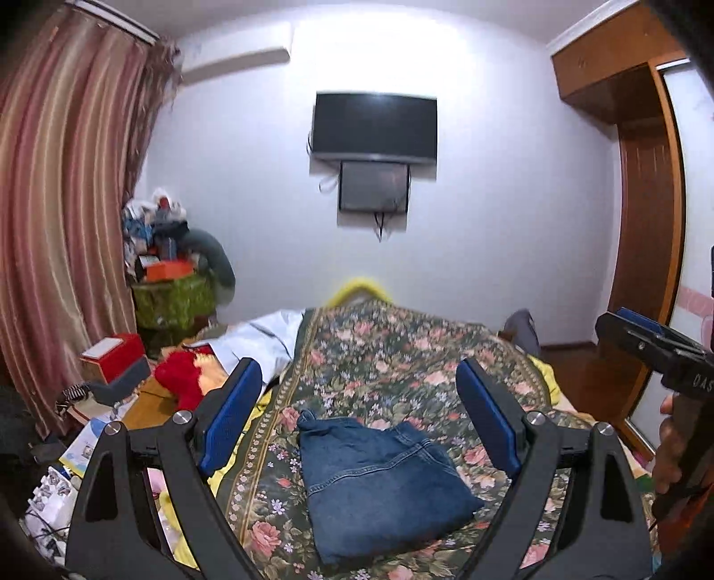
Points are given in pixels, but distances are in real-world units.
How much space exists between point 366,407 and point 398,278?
48.12 inches

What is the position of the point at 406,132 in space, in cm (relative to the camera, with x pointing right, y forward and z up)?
(28.8, 142.4, 91.6)

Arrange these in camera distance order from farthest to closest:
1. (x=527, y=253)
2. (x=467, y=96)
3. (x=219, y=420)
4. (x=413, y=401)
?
(x=527, y=253)
(x=467, y=96)
(x=413, y=401)
(x=219, y=420)

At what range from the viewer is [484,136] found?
1.457m

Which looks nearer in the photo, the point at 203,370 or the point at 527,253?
the point at 203,370

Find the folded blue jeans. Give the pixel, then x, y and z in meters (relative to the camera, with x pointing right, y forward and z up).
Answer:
(379, 482), at (0.032, 0.330, -0.288)

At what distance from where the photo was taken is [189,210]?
5.303 ft

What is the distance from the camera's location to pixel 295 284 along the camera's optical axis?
1.759m

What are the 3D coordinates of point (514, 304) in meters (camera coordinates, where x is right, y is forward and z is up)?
(1.127, 1.747, -0.118)

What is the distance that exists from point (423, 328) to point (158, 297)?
4.751ft

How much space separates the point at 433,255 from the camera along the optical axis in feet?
5.530

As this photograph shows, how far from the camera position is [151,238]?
1352 mm

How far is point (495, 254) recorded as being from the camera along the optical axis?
166.3cm

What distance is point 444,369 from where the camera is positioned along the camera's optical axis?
64.8 centimetres

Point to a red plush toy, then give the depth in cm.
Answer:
(183, 377), 54.5 cm

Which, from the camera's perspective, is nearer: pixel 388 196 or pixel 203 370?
pixel 203 370

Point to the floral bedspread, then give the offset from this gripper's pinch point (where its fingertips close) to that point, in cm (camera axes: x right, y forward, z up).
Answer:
(402, 357), offset (13.8, 70.2, -18.4)

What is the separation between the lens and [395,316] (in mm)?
974

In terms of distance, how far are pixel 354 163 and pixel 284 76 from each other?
2.740 feet

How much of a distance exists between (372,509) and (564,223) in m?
2.137
